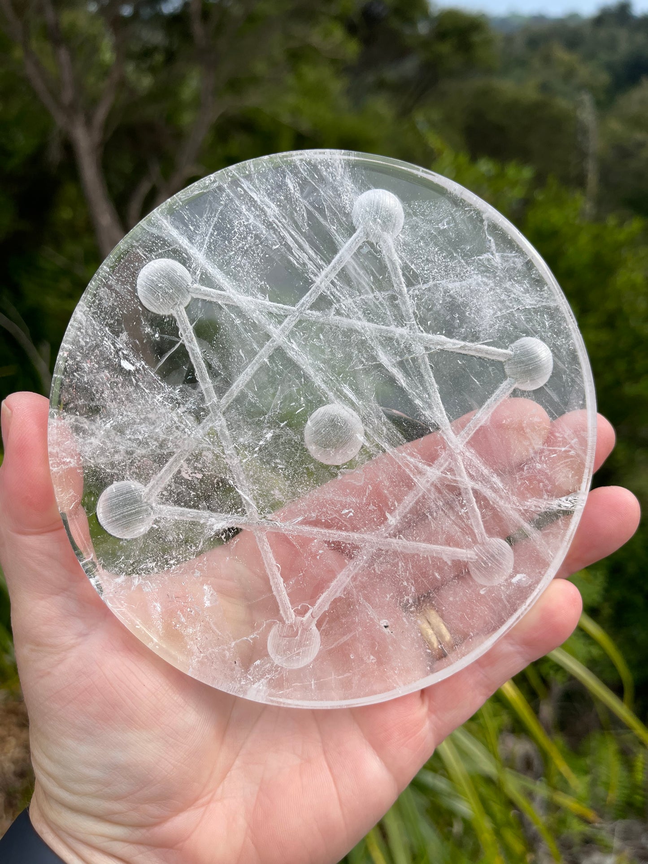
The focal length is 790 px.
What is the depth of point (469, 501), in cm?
16.5
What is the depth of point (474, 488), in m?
0.165
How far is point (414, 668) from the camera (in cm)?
16.5
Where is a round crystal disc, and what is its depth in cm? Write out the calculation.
Position in the image: (321, 427)
Endpoints: (244, 695), (399, 163)
Size in pixels = sqrt((399 - 244)^2 + (695 - 163)^2) = 554 px
Physical size ≈ 11.5 cm
Depth = focal length * physical size / size in pixels = 790 * 11.5 / 554 = 16.4 cm
